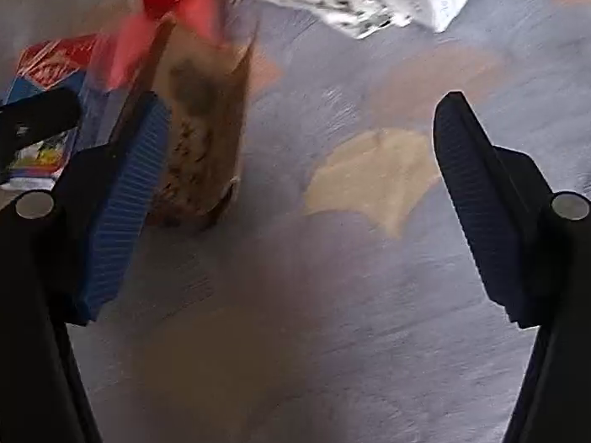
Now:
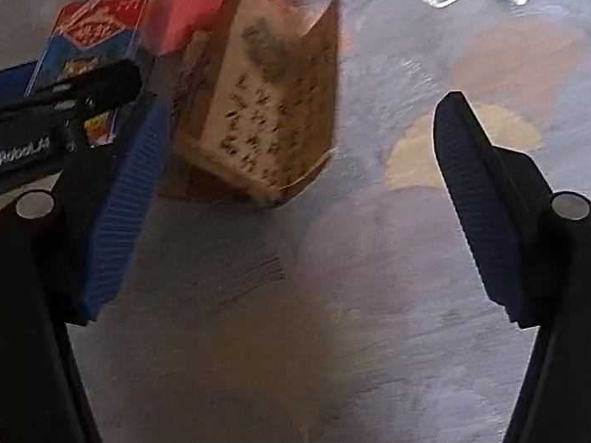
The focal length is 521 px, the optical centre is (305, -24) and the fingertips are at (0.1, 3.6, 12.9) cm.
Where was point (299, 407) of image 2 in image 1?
[228, 414]
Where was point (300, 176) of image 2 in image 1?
[215, 203]
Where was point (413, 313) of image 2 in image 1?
[332, 328]
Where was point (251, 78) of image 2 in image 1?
[175, 114]
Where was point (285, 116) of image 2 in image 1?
[210, 147]
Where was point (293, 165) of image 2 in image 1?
[212, 193]
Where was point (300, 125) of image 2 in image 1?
[220, 156]
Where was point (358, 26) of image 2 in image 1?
[287, 59]
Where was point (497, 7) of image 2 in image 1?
[418, 35]
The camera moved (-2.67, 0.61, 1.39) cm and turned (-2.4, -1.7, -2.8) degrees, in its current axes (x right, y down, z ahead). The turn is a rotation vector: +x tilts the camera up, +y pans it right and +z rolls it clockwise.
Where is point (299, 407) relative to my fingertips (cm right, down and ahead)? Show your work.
Same point in image 1: (228, 414)
Lens distortion: too large to triangulate
Depth by eye ~ 11.8 cm
Right of the camera ~ -0.2 cm
Down from the camera ~ 13.1 cm
Offset = (right, down, depth) - fingertips = (-0.2, 13.1, 11.8) - (0.1, 3.6, 12.9) = (-0.3, 9.5, -1.1) cm
Between the fingers? no
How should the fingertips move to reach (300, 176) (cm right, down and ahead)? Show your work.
Same point in image 1: (215, 203)
Lens distortion: too large to triangulate
Depth by eye ~ 15.0 cm
Right of the camera ~ -0.1 cm
Down from the camera ~ 6.1 cm
Offset = (right, down, depth) - fingertips = (-0.1, 6.1, 15.0) - (0.1, 3.6, 12.9) = (-0.2, 2.5, 2.1) cm
Between the fingers? no
